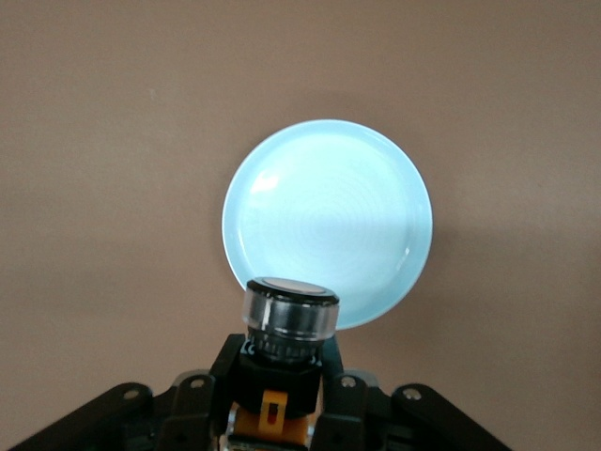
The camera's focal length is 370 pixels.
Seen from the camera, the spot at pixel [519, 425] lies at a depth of 0.359 metres.
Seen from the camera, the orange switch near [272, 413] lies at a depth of 0.119 metres.
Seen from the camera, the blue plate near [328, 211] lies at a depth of 0.334 metres.
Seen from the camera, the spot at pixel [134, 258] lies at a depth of 0.341 metres.
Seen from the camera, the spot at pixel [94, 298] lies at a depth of 0.343 metres.
